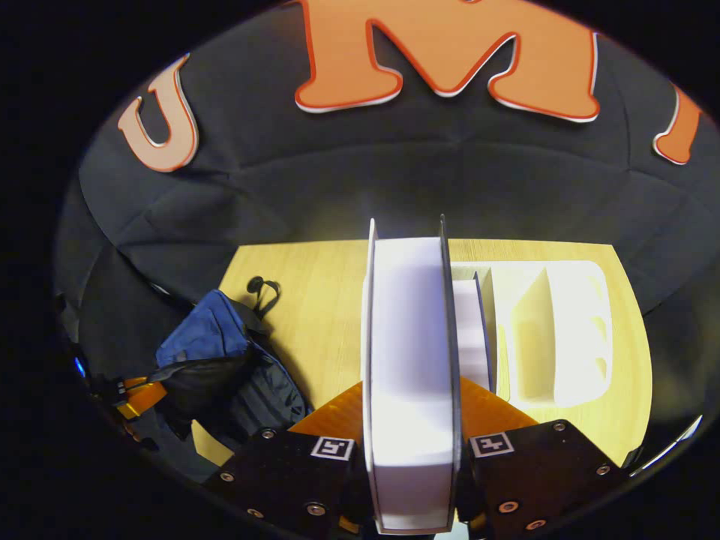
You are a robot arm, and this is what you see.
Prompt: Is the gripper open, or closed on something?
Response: The gripper is closed on a tall white object with dark edges.

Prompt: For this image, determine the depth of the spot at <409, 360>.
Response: The spot at <409, 360> sits about 10.6cm away.

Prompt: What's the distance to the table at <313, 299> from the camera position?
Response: 52.2cm.

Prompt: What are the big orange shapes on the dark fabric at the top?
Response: They are large letters.

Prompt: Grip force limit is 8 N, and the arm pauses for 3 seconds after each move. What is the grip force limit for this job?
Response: The grip force limit is 8 N.

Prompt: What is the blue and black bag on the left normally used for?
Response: Carrying things

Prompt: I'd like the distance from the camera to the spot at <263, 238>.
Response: It's 61.2cm away.

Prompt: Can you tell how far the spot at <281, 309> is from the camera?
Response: I'd estimate 53.5cm.

